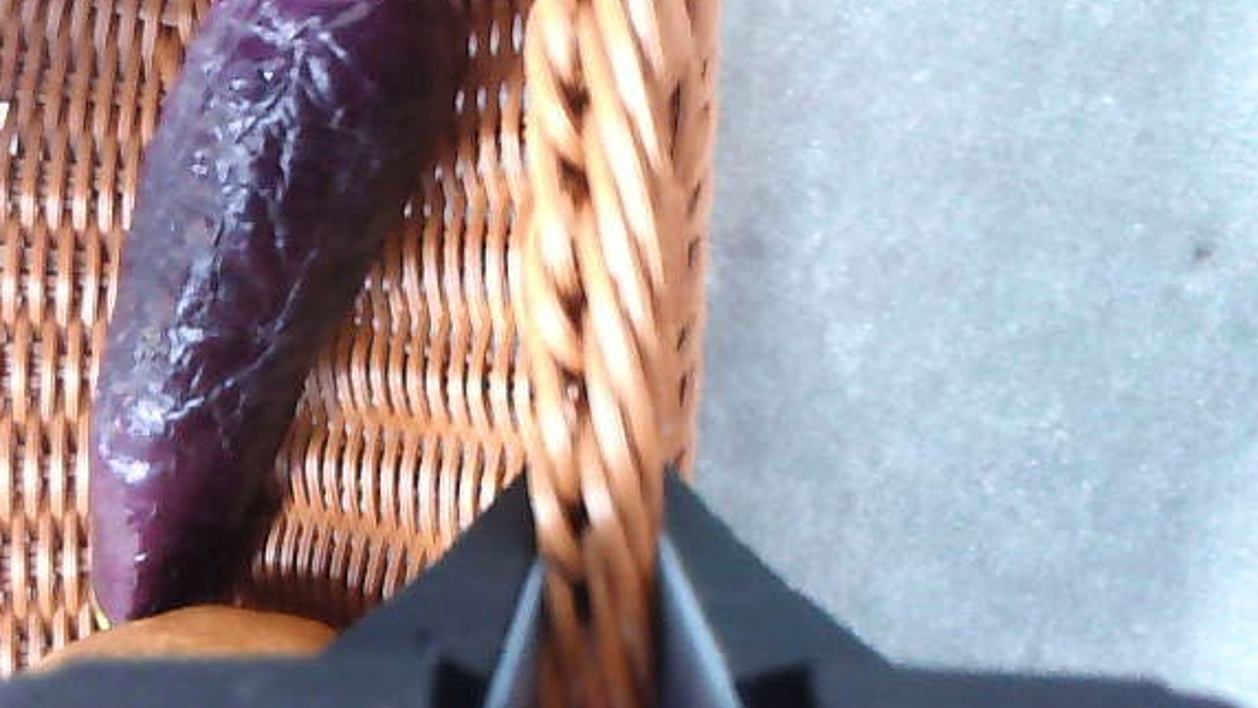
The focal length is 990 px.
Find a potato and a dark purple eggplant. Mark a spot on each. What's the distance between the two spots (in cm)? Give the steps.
Potato: pixel (199, 636), depth ≈ 19.0 cm
Dark purple eggplant: pixel (251, 238), depth ≈ 18.3 cm
Offset in the image plane ≈ 7.7 cm
Depth offset = 19.0 - 18.3 = 0.7 cm
Straight-line distance = √(offset in the image plane² + depth offset²) = √(7.7² + 0.7²) = 7.7 cm
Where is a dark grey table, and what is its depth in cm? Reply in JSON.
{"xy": [988, 194], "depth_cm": 22.5}
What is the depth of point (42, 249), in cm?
23.8
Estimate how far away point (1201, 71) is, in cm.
20.9
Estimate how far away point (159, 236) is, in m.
0.190
